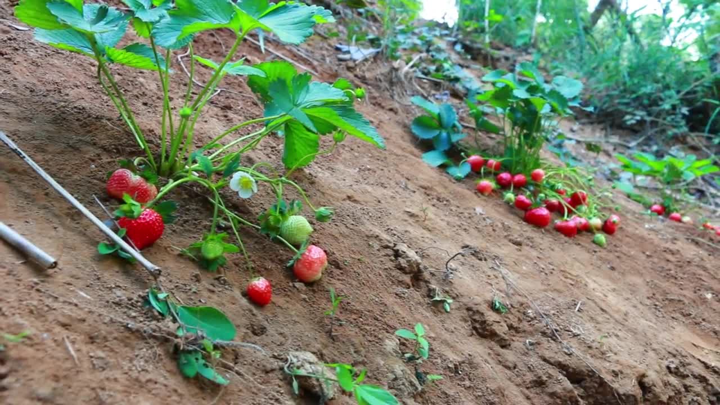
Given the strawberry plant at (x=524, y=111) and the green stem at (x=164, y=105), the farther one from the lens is the strawberry plant.
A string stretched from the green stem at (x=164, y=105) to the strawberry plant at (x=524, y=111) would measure 623 millimetres.
